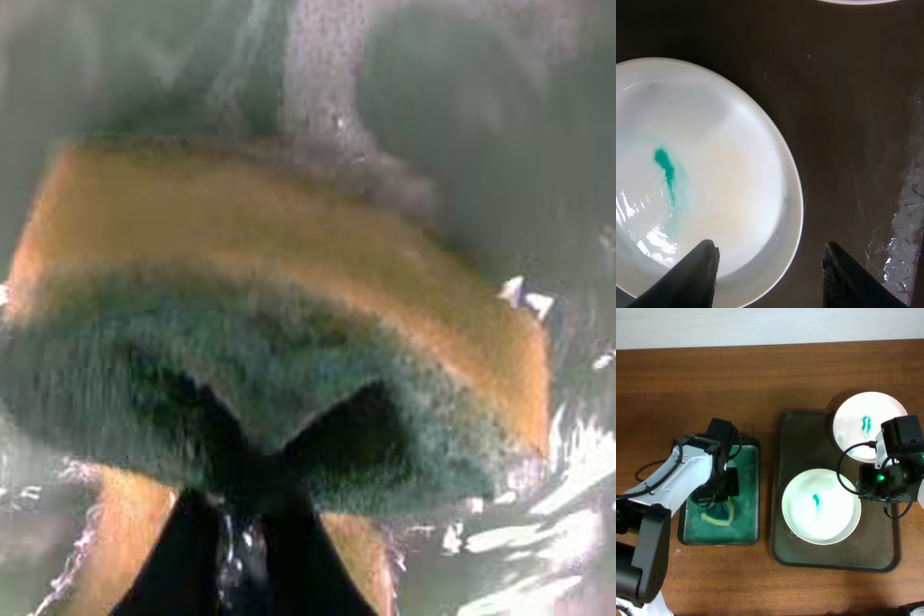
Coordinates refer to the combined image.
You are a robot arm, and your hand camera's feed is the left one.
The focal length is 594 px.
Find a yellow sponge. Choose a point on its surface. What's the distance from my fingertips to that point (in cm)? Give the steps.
Where the fingertips would meet: at (247, 498), depth ≈ 9.5 cm
Yellow sponge: at (266, 305), depth ≈ 7.1 cm
Forward = object depth - fingertip depth = 7.1 - 9.5 = -2.4 cm
Right of the fingertips ≈ 0.3 cm
Down from the fingertips ≈ -3.2 cm
Distance = sqrt(forward^2 + right^2 + down^2) = sqrt((-2.4)^2 + 0.3^2 + (-3.2)^2) = 4.0 cm
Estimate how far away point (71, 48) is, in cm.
7.2
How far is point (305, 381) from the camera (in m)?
0.075
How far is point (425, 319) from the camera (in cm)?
7.4
